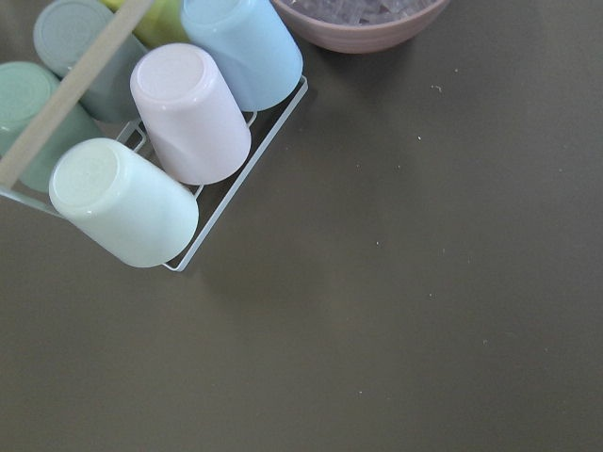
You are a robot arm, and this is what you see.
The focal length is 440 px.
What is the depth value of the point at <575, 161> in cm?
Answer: Approximately 40.0 cm.
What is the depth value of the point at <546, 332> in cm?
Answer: Approximately 37.6 cm.
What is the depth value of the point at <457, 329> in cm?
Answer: Approximately 38.3 cm.
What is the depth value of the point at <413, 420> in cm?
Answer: Approximately 37.4 cm.
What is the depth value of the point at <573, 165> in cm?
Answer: Approximately 39.9 cm.
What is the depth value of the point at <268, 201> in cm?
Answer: Approximately 41.9 cm.
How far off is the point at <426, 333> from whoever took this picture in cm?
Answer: Approximately 38.5 cm.
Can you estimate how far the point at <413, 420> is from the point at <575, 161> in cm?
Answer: Approximately 27.5 cm.
